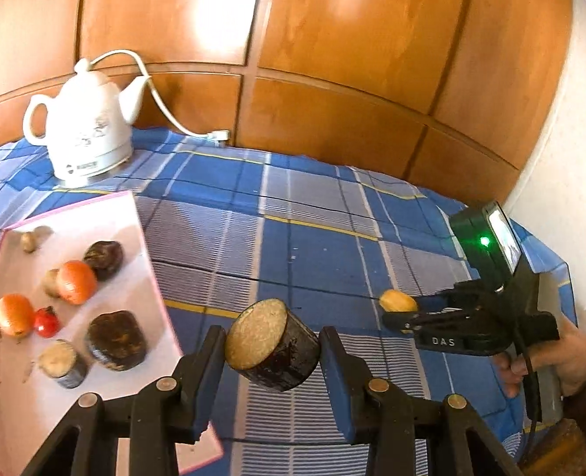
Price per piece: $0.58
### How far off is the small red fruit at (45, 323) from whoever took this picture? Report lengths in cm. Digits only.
14

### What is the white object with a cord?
An electric kettle

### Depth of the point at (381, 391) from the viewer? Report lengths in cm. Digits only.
7

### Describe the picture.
A black gripper holds a dark, round-ended object over a table with a blue plaid cloth, with a tray of small items and a white kettle on the left and a hand holding another gripper on the right.

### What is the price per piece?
The price per piece is $0.58.

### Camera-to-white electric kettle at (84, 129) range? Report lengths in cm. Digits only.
28

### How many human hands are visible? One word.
One

